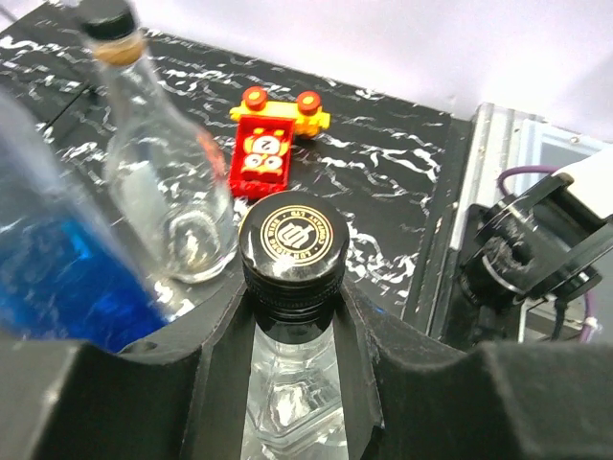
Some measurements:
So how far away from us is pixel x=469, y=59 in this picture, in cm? That's 49.3 centimetres.
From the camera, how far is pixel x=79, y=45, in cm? Pixel x=79, y=45 sits about 57.8 centimetres away.
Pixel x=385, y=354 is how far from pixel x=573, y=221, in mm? Roughly 274 millimetres.
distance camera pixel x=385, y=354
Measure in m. About 0.073 metres from the camera.
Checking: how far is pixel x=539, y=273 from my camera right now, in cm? It's 27.0 centimetres away.
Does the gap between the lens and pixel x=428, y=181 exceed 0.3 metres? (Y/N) Y
